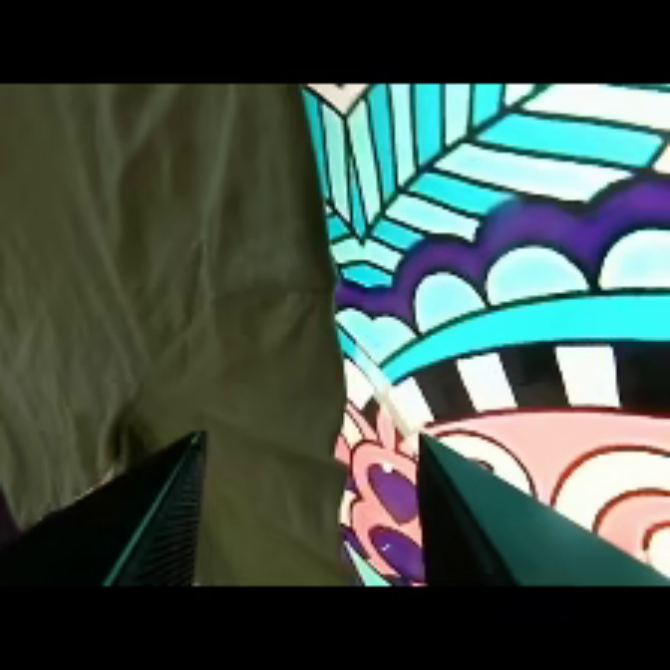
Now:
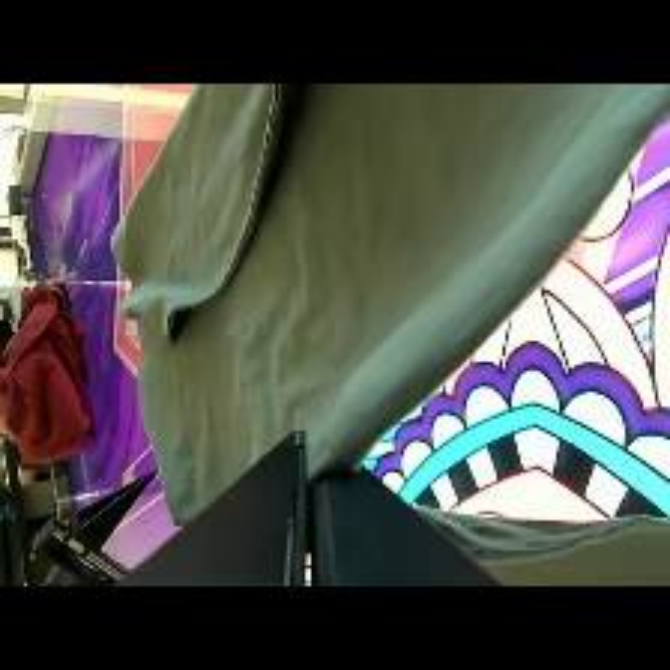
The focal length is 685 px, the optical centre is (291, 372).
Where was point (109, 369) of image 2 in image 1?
out of view
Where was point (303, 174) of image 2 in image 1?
out of view
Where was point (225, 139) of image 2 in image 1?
out of view
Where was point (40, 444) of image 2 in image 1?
out of view
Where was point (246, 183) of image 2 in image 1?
out of view
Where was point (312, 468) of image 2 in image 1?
on the gripper
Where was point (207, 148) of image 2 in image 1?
out of view
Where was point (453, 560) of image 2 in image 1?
on the gripper
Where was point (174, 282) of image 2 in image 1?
out of view
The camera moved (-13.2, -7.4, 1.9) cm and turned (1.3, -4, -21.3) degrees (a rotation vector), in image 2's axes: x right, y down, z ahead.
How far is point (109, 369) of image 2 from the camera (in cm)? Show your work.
In image 1: out of view, so can't triangulate
Depth by eye: about 84.7 cm
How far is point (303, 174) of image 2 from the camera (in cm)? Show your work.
In image 1: out of view, so can't triangulate
Depth by eye: about 40.6 cm
